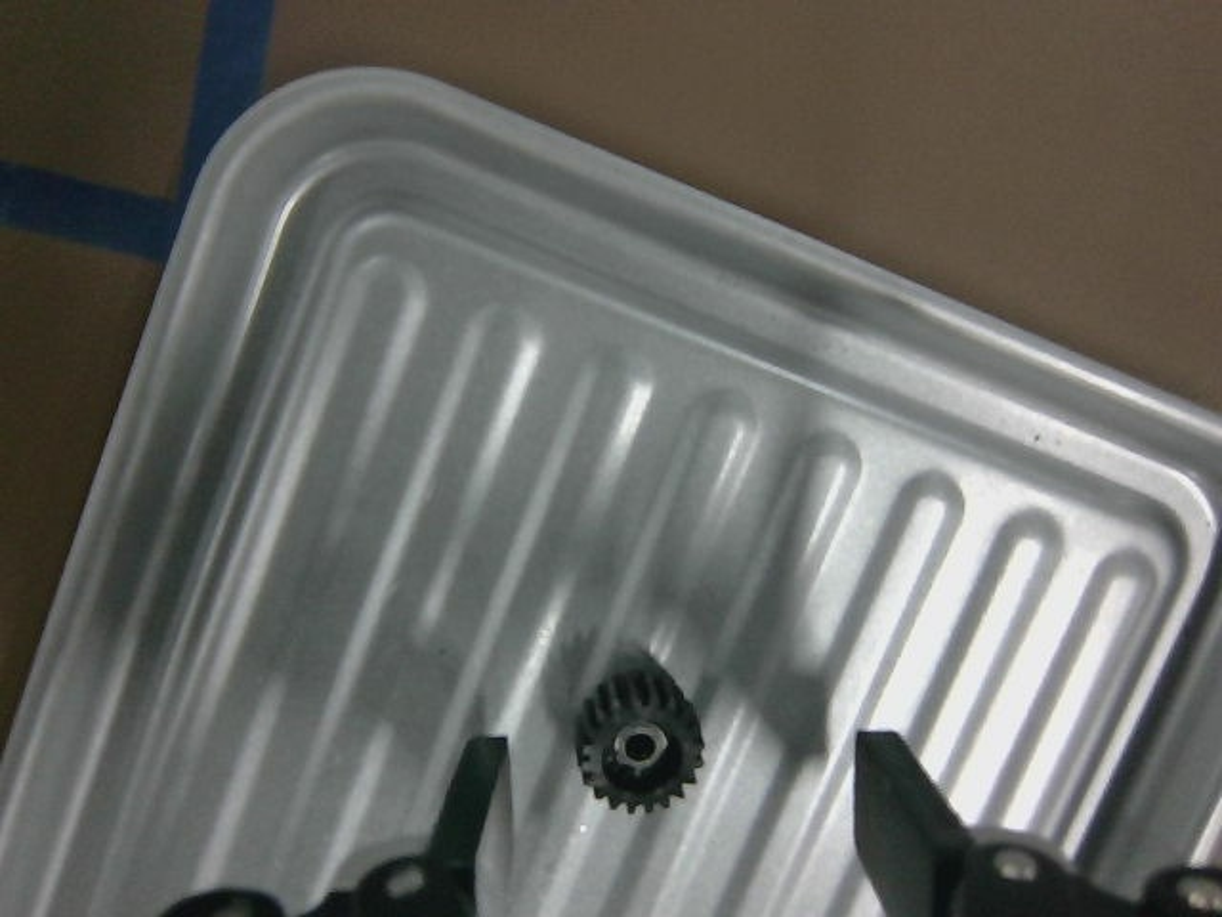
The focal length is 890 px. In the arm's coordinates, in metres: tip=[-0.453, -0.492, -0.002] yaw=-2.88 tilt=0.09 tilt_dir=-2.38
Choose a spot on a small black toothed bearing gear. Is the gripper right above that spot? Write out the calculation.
Small black toothed bearing gear: pixel (638, 726)
Where the gripper would land: (680, 778)
Gap right in the image ≈ -0.008 m
Gap up in the image ≈ 0.013 m
Image right, in the arm's axes = (cos(yaw), sin(yaw)) = (cos(-2.88), sin(-2.88)) = (-0.966, -0.259)
Image up, in the arm's axes = (-sin(yaw), cos(yaw)) = (0.259, -0.966)
Move = gap right × image right + gap up × image up = -0.008 × (-0.966, -0.259) + 0.013 × (0.259, -0.966) = (0.011, -0.010) m
New position = tip + move = (-0.453, -0.492) + (0.011, -0.010) = (-0.442, -0.502) m
Length of the move = √(0.011² + (-0.010)²) = 0.015 m
Lined up (within 0.02 m)? 0.015 < 0.02, so yes
